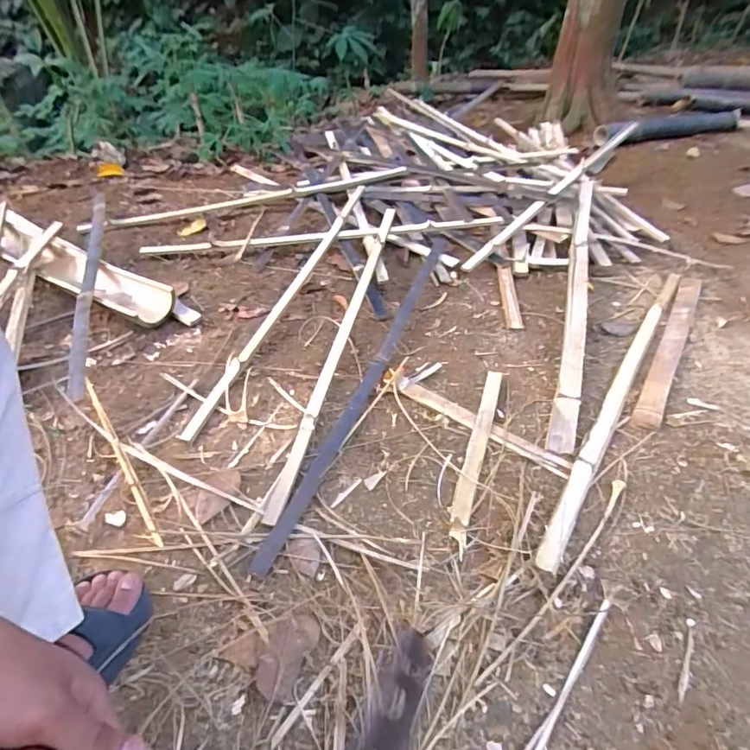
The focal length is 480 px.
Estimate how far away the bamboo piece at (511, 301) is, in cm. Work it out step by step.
Endpoints: (501, 265), (515, 330)
Real size ≈ 14.9 cm
Apparent size = √((515 − 501)² + (330 − 265)²) = 66 px
Depth = focal length × real size / apparent size = 480 × 14.9 / 66 = 108.4 cm
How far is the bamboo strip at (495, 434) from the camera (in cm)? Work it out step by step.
Endpoints: (400, 384), (569, 471)
Real size ≈ 31.5 cm
Apparent size = √((569 − 400)² + (471 − 384)²) = 190 px
Depth = focal length × real size / apparent size = 480 × 31.5 / 190 = 79.6 cm
